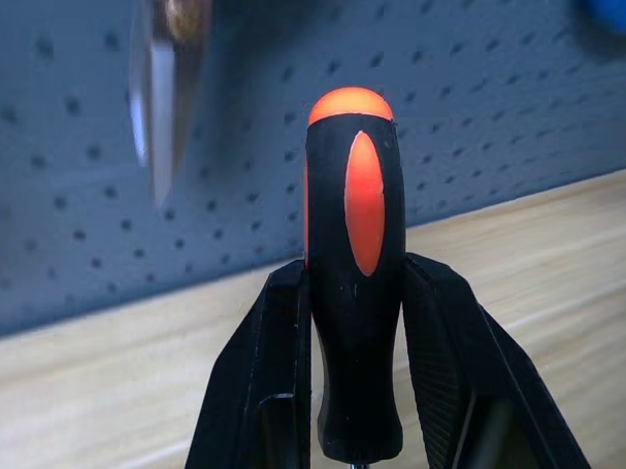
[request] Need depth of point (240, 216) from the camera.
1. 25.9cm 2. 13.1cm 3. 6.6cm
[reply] 1
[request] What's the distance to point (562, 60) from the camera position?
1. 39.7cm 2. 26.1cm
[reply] 2
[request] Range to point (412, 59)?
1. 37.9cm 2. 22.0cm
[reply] 2
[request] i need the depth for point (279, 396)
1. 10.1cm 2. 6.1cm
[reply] 2
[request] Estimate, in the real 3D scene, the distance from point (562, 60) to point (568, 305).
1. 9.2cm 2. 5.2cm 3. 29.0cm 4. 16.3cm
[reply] 4
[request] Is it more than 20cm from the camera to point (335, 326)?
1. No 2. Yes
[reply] 1
